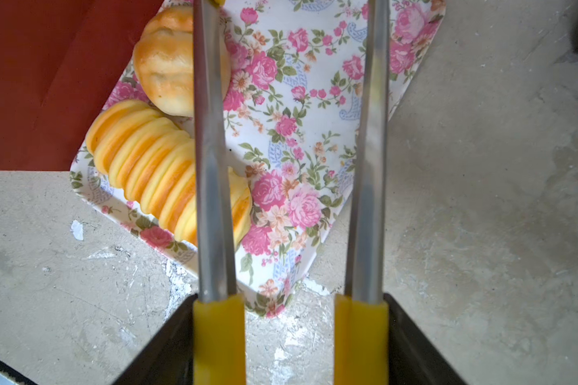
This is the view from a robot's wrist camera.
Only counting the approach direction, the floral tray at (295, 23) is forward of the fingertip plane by 0.20 m.
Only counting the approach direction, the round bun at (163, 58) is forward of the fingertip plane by 0.14 m.
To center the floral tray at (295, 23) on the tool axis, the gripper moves 0.01 m right and 0.08 m up.
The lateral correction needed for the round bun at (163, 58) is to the left.
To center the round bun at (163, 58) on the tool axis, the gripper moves 0.09 m left and 0.06 m up.
